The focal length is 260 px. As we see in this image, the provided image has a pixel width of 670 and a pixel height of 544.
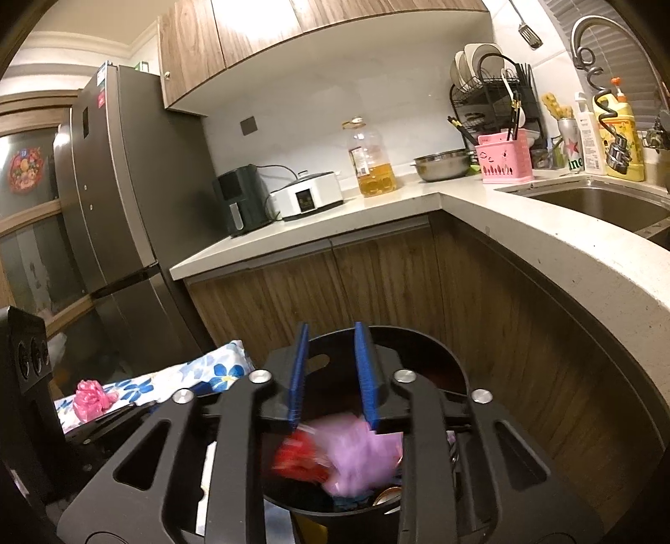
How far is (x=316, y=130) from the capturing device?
3.708 ft

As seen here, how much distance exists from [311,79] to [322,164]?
0.474 m

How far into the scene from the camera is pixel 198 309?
0.917m

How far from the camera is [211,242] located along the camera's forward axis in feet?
3.721

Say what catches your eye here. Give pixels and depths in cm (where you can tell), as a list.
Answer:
- pink crumpled scrap (90, 400)
- flowered cushion (218, 375): 41.4 cm
- purple plastic bag (360, 454)

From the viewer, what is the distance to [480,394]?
66 millimetres

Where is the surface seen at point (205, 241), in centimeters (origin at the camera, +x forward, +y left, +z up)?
(109.4, 59.7, 11.6)

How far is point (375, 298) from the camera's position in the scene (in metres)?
0.781

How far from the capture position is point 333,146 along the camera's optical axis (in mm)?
1144

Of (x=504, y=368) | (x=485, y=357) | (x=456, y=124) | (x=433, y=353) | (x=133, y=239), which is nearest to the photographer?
(x=433, y=353)

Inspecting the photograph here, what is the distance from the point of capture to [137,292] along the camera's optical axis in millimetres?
779

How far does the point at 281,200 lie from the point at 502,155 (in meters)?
0.806

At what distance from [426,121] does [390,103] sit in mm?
198

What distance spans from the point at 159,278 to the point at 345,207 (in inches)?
28.91

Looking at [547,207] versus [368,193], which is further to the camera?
[368,193]

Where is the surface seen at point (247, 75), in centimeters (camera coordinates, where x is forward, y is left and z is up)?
(88.2, 39.0, 87.7)

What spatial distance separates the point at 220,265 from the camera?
81.2cm

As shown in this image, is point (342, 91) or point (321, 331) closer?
point (321, 331)
